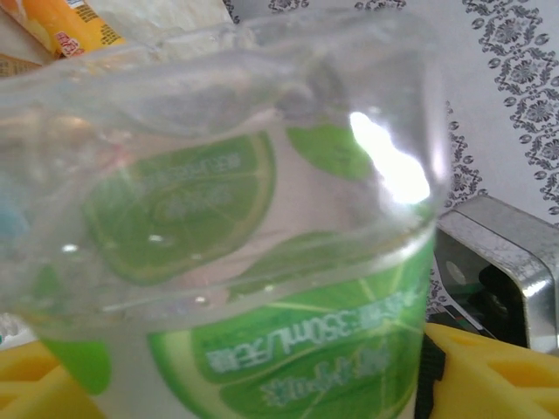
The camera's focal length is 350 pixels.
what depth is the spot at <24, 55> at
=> Around 0.308 m
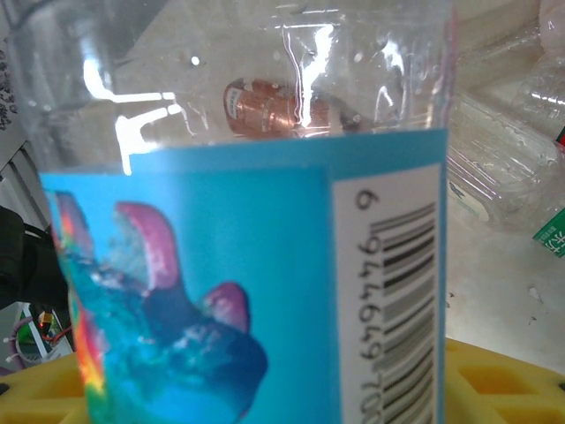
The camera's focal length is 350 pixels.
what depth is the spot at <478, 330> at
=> Around 0.238 m
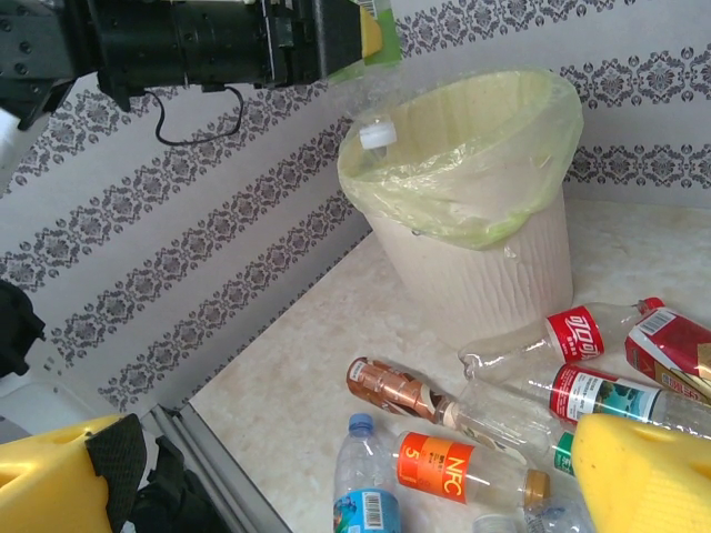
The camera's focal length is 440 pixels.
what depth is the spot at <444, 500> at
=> Around 0.478 m
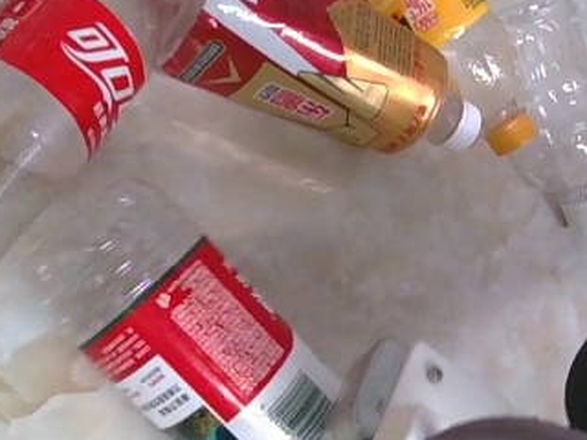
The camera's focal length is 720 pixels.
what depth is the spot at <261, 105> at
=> Around 0.360 m
